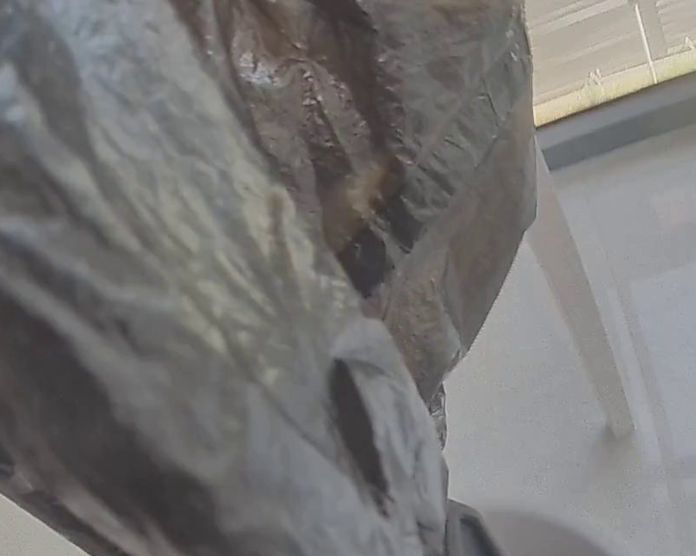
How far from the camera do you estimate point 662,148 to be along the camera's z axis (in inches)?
25.38

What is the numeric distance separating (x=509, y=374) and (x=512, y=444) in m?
0.101

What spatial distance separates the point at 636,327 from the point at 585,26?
538 mm

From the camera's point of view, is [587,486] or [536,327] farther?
[536,327]

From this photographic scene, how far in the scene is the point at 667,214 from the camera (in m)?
0.558

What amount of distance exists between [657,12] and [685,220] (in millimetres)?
392

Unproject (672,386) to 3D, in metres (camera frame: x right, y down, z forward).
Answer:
(0.360, 0.126, 0.410)

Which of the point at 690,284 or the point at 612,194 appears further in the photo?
the point at 612,194

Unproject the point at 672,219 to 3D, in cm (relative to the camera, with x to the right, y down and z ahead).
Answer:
(47.6, -8.9, 54.7)

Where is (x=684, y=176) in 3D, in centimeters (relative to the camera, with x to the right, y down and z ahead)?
(53.4, -16.6, 57.9)

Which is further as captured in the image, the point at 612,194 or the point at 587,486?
the point at 612,194

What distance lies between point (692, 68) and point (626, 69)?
5.32 inches

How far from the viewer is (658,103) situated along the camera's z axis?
2.095 feet

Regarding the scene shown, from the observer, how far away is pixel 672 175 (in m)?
0.598

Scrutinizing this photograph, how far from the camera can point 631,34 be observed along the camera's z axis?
0.627m

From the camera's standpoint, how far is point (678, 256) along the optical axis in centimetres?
50.5

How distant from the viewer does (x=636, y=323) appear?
0.490 m

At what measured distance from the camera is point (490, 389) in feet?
1.858

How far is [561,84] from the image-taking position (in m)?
0.733

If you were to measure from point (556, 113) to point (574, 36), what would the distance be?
0.156m

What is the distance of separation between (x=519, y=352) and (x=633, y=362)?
15.6 cm
